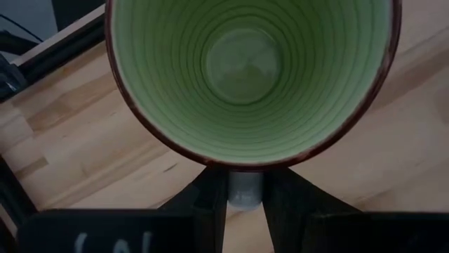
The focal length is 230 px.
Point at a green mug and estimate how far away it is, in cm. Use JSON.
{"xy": [250, 76], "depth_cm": 12.8}
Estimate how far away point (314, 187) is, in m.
0.07
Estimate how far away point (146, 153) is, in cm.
32.7
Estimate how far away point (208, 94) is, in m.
0.12
